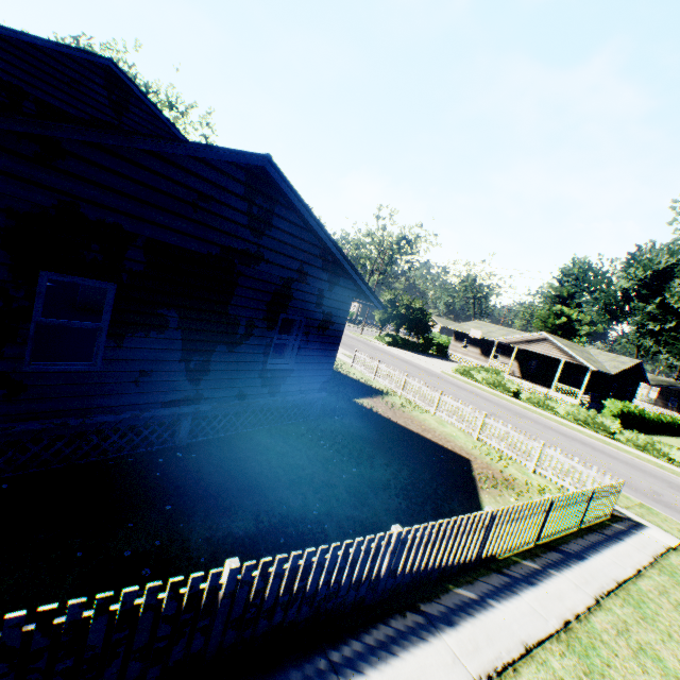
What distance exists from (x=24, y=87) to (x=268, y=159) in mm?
10861

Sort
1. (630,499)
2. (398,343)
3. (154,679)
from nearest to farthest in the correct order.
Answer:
(154,679), (630,499), (398,343)

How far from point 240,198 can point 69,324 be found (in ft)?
13.1

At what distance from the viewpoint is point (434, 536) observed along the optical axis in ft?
18.4

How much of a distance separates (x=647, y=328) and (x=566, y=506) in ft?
72.8

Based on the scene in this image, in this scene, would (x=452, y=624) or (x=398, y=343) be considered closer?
(x=452, y=624)

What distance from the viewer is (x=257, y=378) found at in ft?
30.3

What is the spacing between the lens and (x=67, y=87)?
11.9 metres

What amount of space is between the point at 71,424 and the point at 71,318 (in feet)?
27.5

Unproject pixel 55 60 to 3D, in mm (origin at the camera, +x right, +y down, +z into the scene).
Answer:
(-9594, -9450, 11477)

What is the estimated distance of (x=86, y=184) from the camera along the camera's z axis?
5230mm

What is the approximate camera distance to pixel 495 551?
23.1 ft

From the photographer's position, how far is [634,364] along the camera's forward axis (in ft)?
126

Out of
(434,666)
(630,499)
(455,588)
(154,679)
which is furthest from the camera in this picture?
(630,499)

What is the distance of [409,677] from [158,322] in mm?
6825

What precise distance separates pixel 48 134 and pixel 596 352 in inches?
1950

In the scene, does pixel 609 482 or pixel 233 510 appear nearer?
pixel 233 510

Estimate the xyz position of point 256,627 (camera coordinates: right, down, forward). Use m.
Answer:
(-1.00, 3.44, 4.07)

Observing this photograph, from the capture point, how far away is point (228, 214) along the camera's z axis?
23.6ft

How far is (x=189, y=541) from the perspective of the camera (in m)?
5.41

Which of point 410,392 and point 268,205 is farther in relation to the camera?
point 410,392

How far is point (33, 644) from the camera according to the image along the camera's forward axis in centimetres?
278

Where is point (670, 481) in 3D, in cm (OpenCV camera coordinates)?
(1702, 729, 1748)
